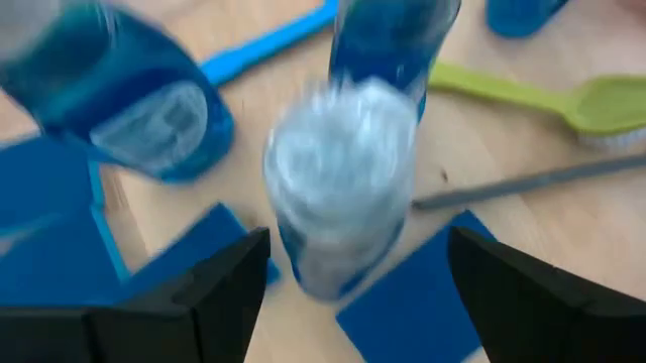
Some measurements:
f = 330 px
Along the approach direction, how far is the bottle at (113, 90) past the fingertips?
~4.3 centimetres
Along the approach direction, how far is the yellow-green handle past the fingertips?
~15.4 centimetres
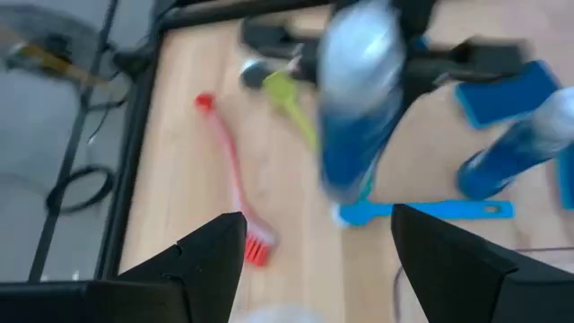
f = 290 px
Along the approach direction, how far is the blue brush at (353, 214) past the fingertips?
~20.1 centimetres
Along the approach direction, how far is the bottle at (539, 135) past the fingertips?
~11.6 centimetres
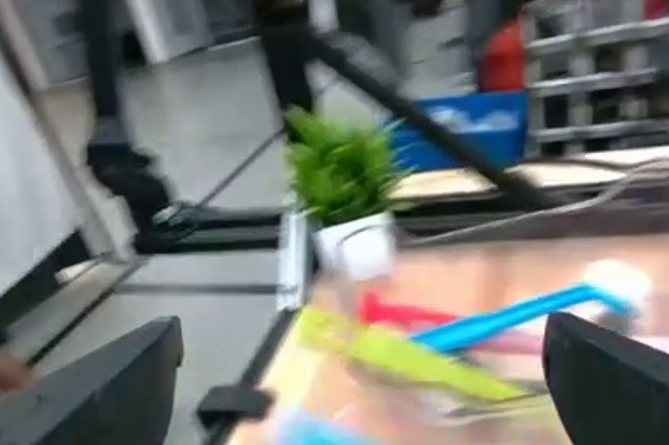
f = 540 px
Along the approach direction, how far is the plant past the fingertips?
~35.6 centimetres
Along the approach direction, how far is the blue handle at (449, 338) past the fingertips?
~20.1 centimetres
